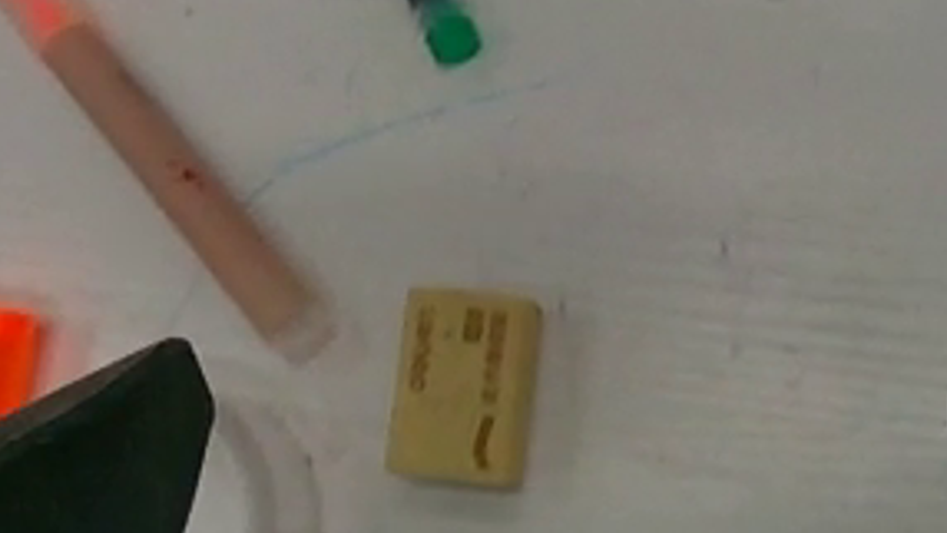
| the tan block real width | 2.4cm |
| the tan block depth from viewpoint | 21.8cm |
